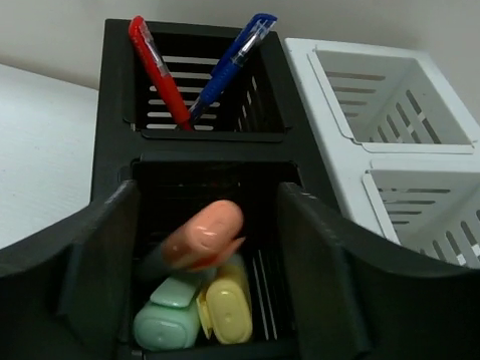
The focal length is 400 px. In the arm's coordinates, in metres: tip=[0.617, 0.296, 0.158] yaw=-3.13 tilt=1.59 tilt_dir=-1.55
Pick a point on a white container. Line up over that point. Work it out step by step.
White container: at (420, 176)
Going straight down, the gripper lands at: (201, 203)
Gap right in the picture ≈ 0.115 m
Gap up in the picture ≈ 0.037 m
Picture right, in the arm's axes = (cos(yaw), sin(yaw)) = (cos(-3.13), sin(-3.13)) = (-1.000, -0.012)
Picture up, in the arm's axes = (-sin(yaw), cos(yaw)) = (0.012, -1.000)
Move = gap right × picture right + gap up × picture up = 0.115 × (-1.000, -0.012) + 0.037 × (0.012, -1.000) = (-0.115, -0.038) m
Target = tip + move = (0.617, 0.296) + (-0.115, -0.038) = (0.502, 0.258) m
Length of the move = √((-0.115)² + (-0.038)²) = 0.121 m
Lined up before moving (within 0.02 m)? 0.121 ≥ 0.02, so no
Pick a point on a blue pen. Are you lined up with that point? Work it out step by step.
Blue pen: at (230, 66)
Going straight down, the gripper lands at: (201, 203)
Gap right in the picture ≈ 0.018 m
Gap up in the picture ≈ 0.108 m
Picture right, in the arm's axes = (cos(yaw), sin(yaw)) = (cos(-3.13), sin(-3.13)) = (-1.000, -0.012)
Picture up, in the arm's axes = (-sin(yaw), cos(yaw)) = (0.012, -1.000)
Move = gap right × picture right + gap up × picture up = 0.018 × (-1.000, -0.012) + 0.108 × (0.012, -1.000) = (-0.017, -0.108) m
Target = tip + move = (0.617, 0.296) + (-0.017, -0.108) = (0.600, 0.188) m
Length of the move = √((-0.017)² + (-0.108)²) = 0.109 m
Lined up (within 0.02 m)? 0.109 ≥ 0.02, so no
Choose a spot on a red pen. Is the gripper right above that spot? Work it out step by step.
Red pen: at (141, 36)
Going straight down, the gripper lands at: (201, 203)
Gap right in the picture ≈ -0.036 m
Gap up in the picture ≈ 0.104 m
Picture right, in the arm's axes = (cos(yaw), sin(yaw)) = (cos(-3.13), sin(-3.13)) = (-1.000, -0.012)
Picture up, in the arm's axes = (-sin(yaw), cos(yaw)) = (0.012, -1.000)
Move = gap right × picture right + gap up × picture up = -0.036 × (-1.000, -0.012) + 0.104 × (0.012, -1.000) = (0.037, -0.104) m
Target = tip + move = (0.617, 0.296) + (0.037, -0.104) = (0.654, 0.192) m
Length of the move = √(0.037² + (-0.104)²) = 0.110 m
Lined up (within 0.02 m)? 0.110 ≥ 0.02, so no
